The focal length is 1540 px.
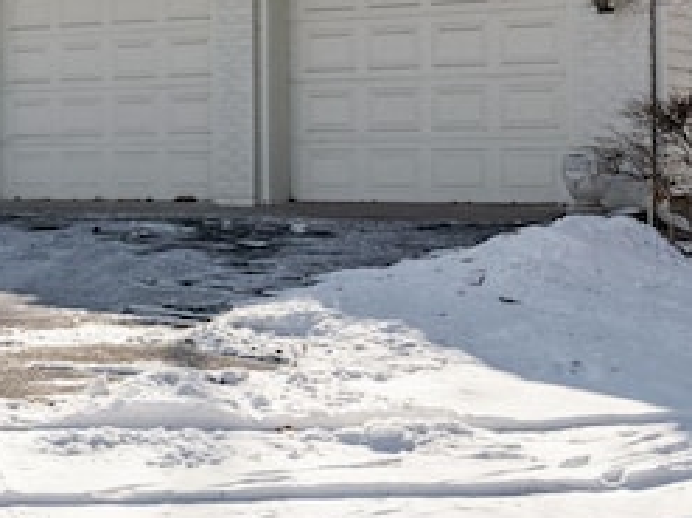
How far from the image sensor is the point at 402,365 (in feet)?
21.3

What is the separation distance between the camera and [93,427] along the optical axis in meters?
5.27

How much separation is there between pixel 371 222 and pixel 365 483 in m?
6.22

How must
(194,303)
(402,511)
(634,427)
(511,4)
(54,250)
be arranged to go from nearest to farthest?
1. (402,511)
2. (634,427)
3. (194,303)
4. (54,250)
5. (511,4)

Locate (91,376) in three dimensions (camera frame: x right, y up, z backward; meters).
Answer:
(-1.01, -0.46, -6.04)

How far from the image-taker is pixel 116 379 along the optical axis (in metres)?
5.97

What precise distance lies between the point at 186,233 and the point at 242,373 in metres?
4.57

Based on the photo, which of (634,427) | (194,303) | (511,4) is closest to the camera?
(634,427)

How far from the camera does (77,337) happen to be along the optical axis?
6908mm

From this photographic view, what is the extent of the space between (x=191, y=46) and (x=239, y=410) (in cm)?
786

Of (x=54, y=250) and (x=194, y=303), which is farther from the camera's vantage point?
(x=54, y=250)

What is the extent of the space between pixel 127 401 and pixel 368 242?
14.6ft

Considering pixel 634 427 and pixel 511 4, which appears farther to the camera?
pixel 511 4

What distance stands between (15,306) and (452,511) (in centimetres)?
381

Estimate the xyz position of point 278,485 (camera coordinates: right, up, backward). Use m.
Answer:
(-0.21, -0.68, -4.70)

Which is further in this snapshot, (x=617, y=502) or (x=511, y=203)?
(x=511, y=203)

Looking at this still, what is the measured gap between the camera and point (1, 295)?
8137mm

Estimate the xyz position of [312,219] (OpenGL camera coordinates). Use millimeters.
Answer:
(-247, 286, -11173)

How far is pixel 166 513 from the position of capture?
441 centimetres

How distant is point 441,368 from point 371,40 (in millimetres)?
6328

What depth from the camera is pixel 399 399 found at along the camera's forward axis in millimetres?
5896

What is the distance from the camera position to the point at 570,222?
9.12 m

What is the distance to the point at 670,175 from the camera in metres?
10.9
